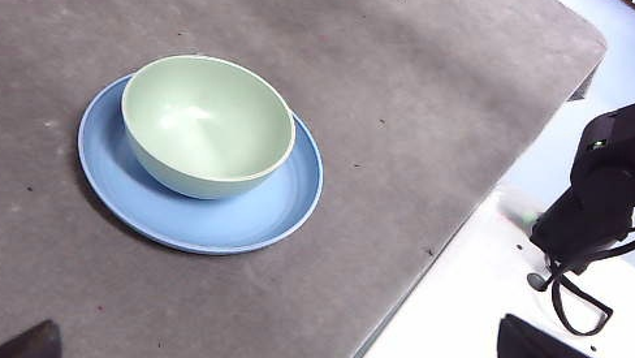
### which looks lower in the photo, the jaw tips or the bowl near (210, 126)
the jaw tips

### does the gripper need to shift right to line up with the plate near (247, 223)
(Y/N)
N

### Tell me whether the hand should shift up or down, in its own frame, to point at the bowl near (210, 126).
down

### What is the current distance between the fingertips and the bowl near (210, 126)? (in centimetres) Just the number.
41.3

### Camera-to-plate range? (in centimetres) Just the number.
47.1

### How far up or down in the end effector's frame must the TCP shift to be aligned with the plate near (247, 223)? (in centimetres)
down 11.7

